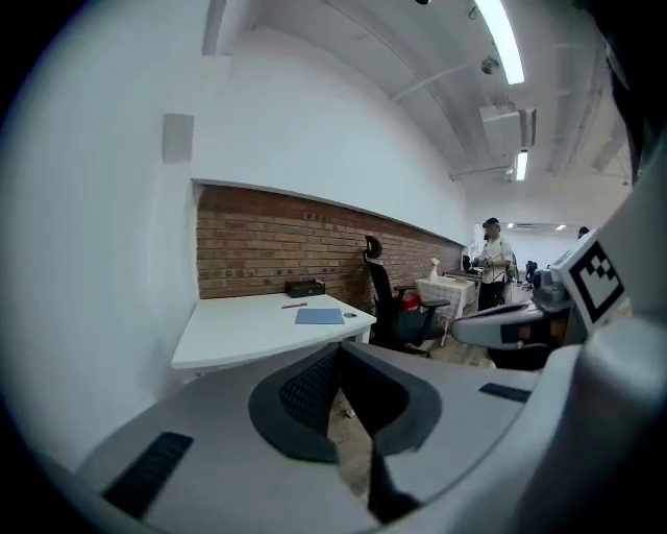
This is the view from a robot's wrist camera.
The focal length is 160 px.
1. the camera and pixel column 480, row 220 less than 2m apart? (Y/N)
N
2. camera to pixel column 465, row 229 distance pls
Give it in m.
3.504m
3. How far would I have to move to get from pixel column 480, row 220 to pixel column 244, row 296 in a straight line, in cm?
580.0cm
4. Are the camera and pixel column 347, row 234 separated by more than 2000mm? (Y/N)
N
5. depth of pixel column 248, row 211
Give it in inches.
35.2in
